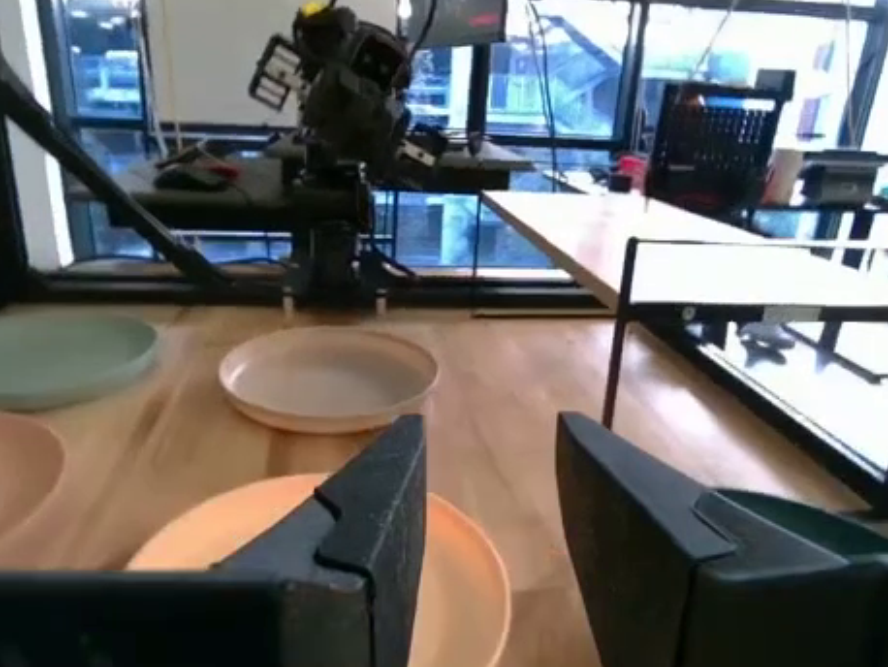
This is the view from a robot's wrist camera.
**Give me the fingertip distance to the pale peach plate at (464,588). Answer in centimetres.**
25.1 cm

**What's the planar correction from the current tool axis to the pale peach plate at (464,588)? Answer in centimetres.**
0.5 cm to the right; 18.8 cm down

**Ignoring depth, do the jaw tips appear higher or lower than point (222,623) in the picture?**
higher

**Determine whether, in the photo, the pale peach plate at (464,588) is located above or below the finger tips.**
below

